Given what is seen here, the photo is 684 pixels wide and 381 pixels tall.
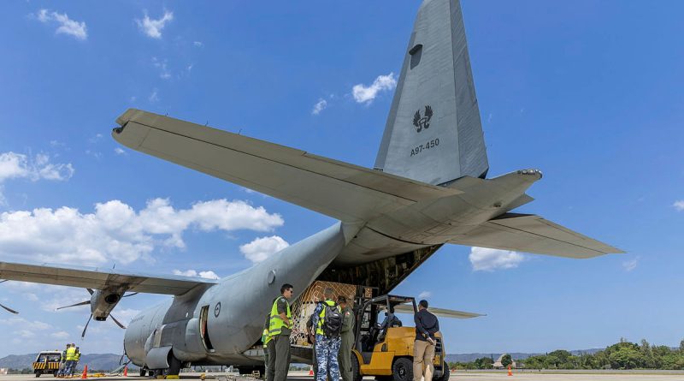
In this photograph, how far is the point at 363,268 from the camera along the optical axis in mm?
10305

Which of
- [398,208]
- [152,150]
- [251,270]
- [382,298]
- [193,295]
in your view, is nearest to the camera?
[152,150]

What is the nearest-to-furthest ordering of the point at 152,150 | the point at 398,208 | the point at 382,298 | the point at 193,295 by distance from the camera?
the point at 152,150
the point at 398,208
the point at 382,298
the point at 193,295

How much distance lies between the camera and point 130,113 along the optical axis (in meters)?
5.18

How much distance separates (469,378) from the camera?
14102 millimetres

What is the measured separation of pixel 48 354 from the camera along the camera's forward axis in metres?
18.7

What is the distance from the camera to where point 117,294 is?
539 inches

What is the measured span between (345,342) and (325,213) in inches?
77.5

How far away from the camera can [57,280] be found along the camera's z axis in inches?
502

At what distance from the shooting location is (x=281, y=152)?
5902 mm

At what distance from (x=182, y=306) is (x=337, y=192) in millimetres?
8773

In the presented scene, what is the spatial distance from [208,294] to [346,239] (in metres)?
5.64

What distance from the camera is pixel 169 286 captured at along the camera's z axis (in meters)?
13.5

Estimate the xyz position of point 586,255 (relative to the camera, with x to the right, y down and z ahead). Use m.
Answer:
(4.71, 1.25, 8.98)

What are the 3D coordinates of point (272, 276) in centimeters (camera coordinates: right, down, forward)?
(-139, 171, 932)

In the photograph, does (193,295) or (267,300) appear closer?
(267,300)

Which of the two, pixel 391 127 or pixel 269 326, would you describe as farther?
pixel 391 127

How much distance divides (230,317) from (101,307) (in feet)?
18.9

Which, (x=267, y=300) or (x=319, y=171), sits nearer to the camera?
(x=319, y=171)

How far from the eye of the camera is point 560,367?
28438 millimetres

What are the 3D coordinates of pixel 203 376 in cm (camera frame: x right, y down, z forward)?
(-344, 463, 1165)

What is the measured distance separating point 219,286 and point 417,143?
7033 millimetres

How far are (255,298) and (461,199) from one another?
5068mm
